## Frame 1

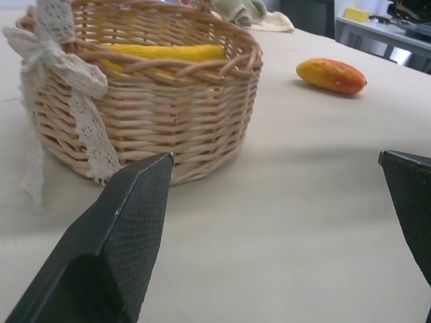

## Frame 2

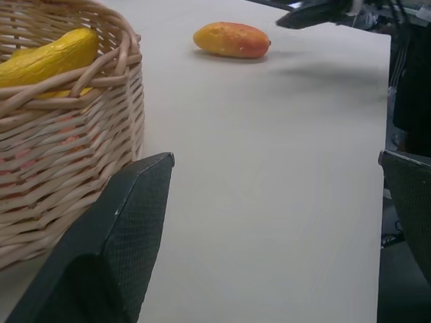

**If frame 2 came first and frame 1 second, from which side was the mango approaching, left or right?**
left

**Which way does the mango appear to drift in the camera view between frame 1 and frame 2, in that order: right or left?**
left

